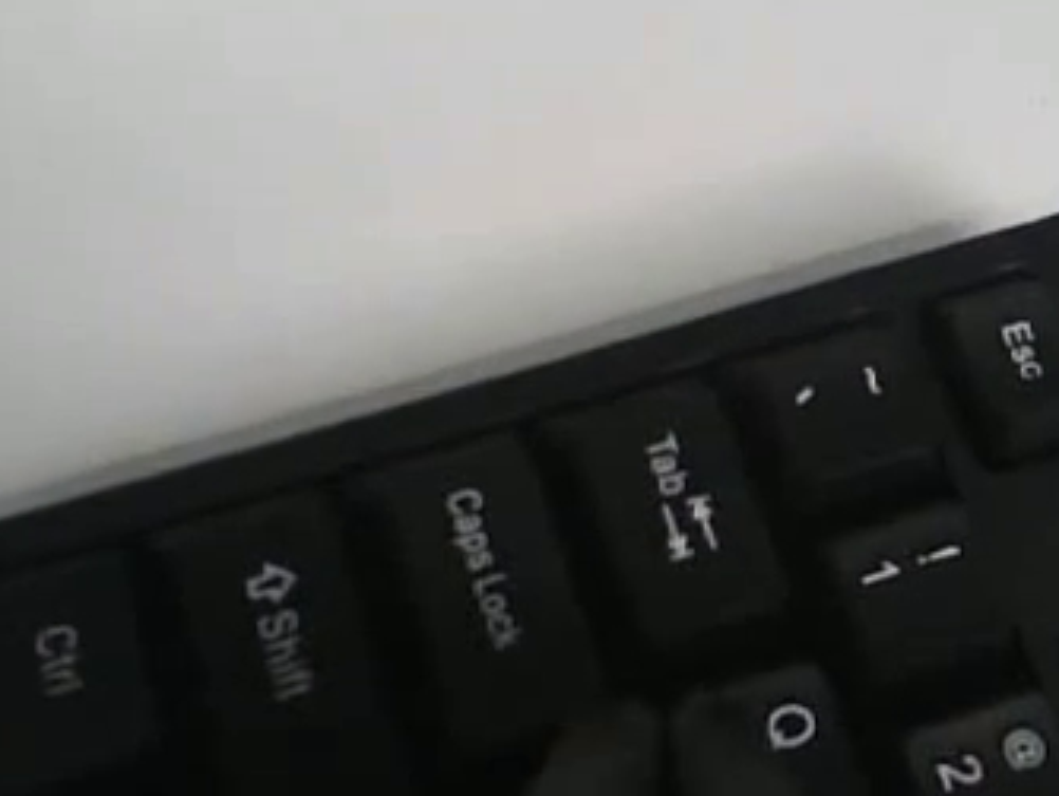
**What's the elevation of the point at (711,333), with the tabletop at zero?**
1.5cm

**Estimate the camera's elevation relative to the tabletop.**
15.6cm

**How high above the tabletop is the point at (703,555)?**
1.8cm

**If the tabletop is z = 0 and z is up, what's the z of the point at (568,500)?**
1.7cm

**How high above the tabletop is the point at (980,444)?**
1.7cm

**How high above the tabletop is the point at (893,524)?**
1.8cm

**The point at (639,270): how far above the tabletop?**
0.0cm

